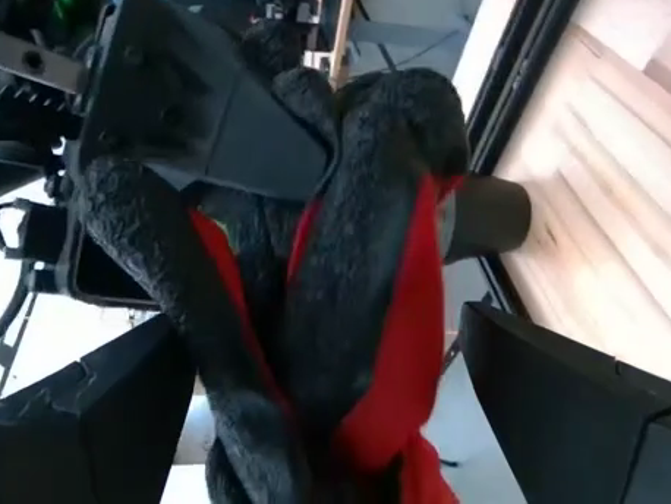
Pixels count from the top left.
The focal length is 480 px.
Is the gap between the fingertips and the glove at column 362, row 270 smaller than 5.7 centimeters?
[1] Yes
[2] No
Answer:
[1] Yes
